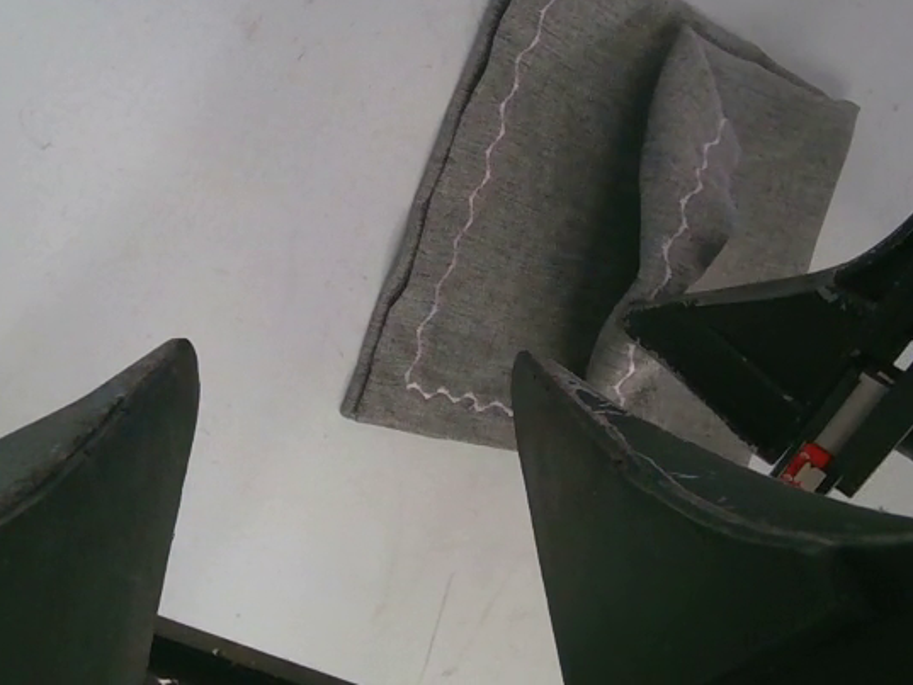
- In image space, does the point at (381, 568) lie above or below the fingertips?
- Below
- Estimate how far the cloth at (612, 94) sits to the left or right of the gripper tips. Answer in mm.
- Right 130 mm
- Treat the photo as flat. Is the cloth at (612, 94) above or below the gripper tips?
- Above
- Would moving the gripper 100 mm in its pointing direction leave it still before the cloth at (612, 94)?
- Yes
